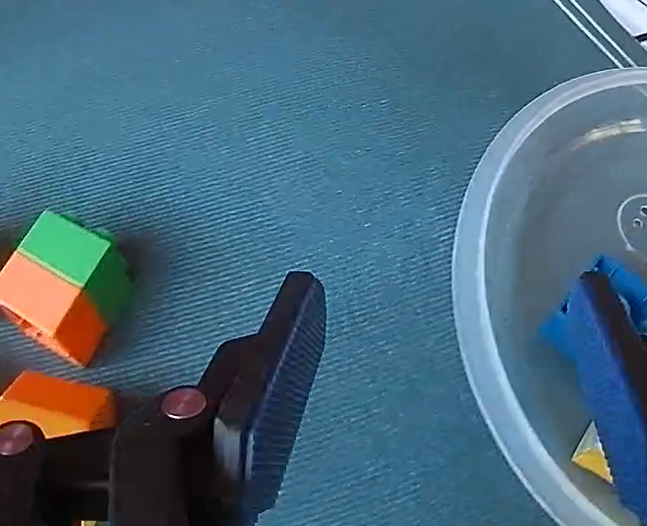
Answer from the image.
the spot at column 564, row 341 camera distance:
8 in.
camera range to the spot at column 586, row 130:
9 in.
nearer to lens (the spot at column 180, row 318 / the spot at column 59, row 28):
The spot at column 180, row 318.
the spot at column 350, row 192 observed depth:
10 in.
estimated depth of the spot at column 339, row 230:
9 in.
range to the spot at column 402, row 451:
8 in.
